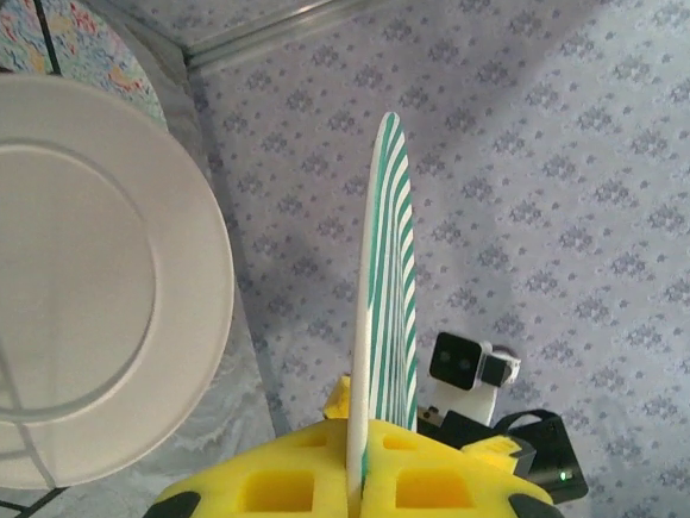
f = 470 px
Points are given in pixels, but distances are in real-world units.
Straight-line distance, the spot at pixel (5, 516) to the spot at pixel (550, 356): 29 in.
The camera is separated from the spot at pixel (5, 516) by 14 in.
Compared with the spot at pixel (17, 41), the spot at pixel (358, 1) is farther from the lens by 13 in.
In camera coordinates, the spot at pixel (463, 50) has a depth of 30 in.
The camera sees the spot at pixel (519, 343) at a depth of 30 in.
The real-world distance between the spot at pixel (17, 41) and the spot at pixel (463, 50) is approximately 24 in.
